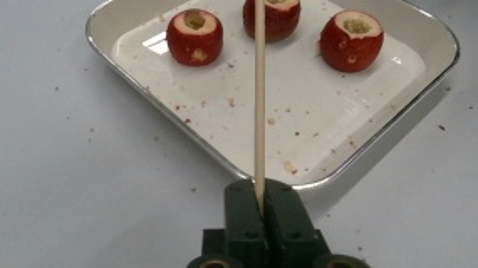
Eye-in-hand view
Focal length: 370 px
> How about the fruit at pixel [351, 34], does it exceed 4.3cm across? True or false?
False.
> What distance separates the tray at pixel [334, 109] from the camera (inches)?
Estimated at 7.0in.
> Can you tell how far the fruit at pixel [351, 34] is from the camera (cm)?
Around 17.8cm.
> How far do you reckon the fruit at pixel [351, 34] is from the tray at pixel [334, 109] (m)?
The distance is about 0.038m.
